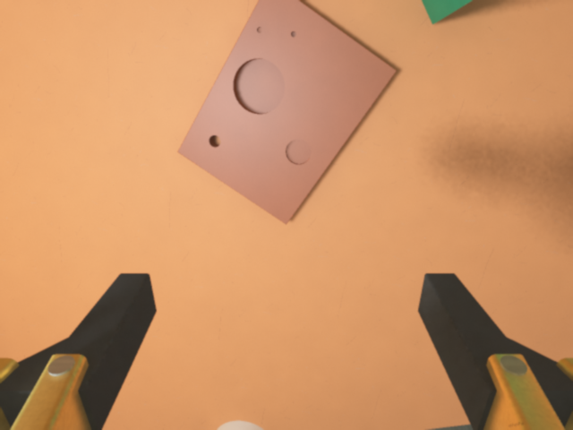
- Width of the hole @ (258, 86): 50 millimeters
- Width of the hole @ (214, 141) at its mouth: 12 millimeters
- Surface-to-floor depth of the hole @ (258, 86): 11 millimeters
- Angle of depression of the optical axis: 69 deg
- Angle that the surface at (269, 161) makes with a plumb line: 90 deg
